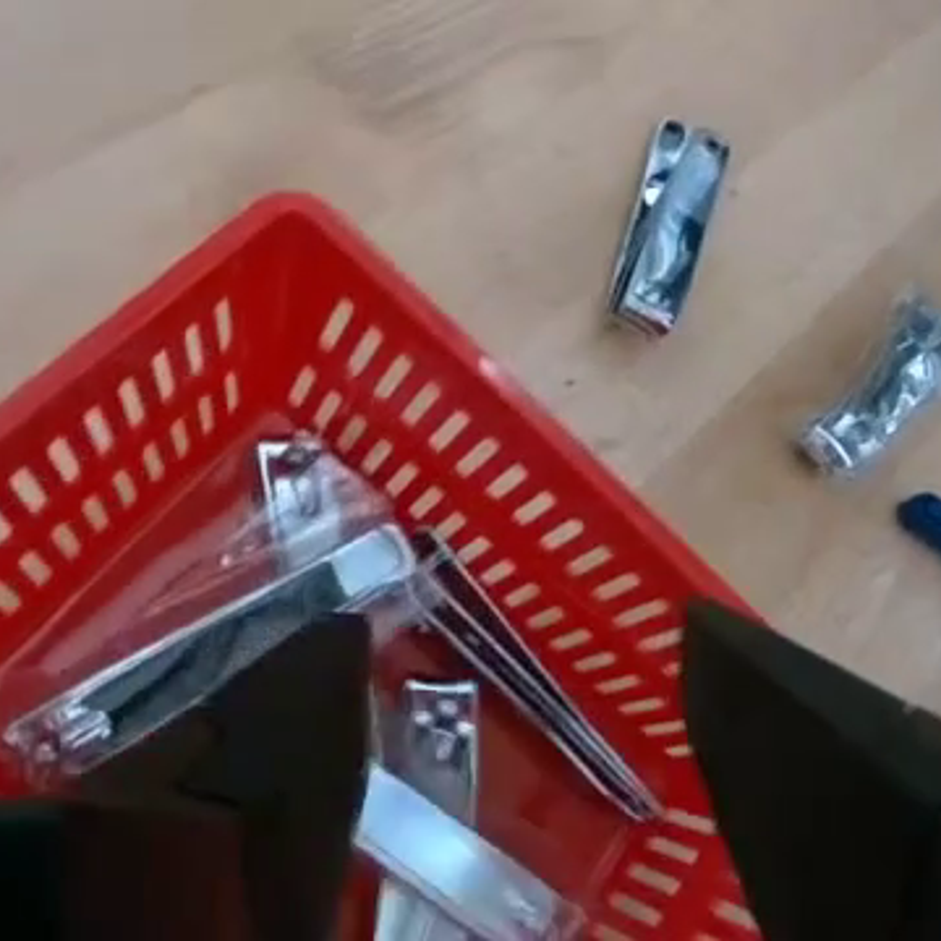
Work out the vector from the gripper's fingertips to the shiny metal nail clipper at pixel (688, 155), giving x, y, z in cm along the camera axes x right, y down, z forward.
6.0, -11.2, 13.3
